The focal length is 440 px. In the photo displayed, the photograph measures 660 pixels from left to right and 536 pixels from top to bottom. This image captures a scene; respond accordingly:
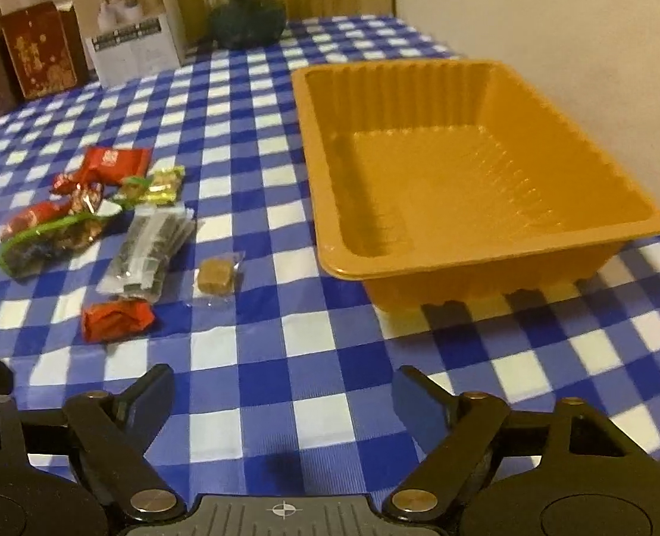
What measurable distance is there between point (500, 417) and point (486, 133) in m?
0.378

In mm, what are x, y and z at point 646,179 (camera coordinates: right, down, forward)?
(273, -73, 308)

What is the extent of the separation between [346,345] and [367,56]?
1.556 feet

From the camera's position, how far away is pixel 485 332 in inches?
9.68

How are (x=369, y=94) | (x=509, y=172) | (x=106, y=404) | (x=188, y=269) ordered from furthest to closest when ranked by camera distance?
(x=369, y=94), (x=509, y=172), (x=188, y=269), (x=106, y=404)

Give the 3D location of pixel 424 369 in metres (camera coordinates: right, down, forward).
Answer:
(0.051, 0.054, 0.232)

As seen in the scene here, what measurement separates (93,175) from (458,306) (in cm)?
33.3

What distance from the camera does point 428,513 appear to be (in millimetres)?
56

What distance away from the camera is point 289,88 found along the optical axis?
50.3 cm

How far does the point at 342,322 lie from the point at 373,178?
14.7 cm

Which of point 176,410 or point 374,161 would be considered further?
point 374,161

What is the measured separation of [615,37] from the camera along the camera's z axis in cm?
29.1

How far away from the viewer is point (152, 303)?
0.269 metres

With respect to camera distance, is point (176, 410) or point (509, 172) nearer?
point (176, 410)

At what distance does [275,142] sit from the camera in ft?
1.347

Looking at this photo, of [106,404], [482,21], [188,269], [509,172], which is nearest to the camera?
[106,404]

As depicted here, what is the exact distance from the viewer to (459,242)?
11.84 inches

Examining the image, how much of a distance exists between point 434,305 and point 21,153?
523 mm

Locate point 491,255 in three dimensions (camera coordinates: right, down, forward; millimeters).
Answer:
(76, -6, 199)

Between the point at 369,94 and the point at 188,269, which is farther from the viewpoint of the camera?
the point at 369,94

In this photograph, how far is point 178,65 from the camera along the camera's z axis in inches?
23.33

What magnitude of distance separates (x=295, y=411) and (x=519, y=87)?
1.075 feet

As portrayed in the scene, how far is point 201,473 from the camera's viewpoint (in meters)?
0.192
